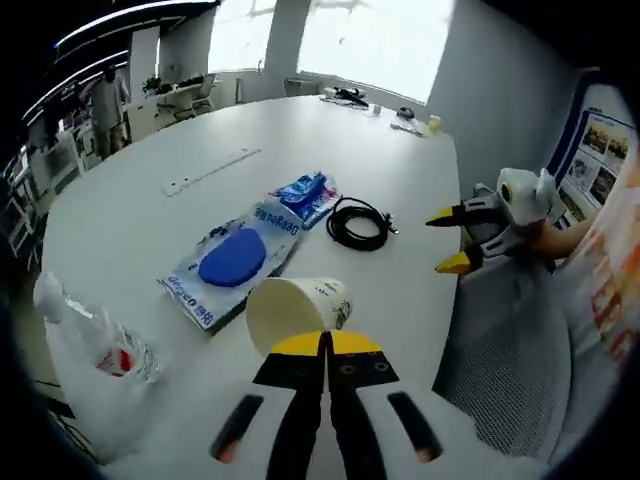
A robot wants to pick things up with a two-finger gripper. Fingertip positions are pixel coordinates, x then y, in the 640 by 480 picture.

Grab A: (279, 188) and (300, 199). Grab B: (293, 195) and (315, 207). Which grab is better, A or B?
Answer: B

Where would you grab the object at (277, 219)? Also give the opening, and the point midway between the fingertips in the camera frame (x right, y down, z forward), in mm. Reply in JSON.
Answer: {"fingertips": [[291, 195], [315, 208]], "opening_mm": 56, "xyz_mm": [-43, -65, 380]}

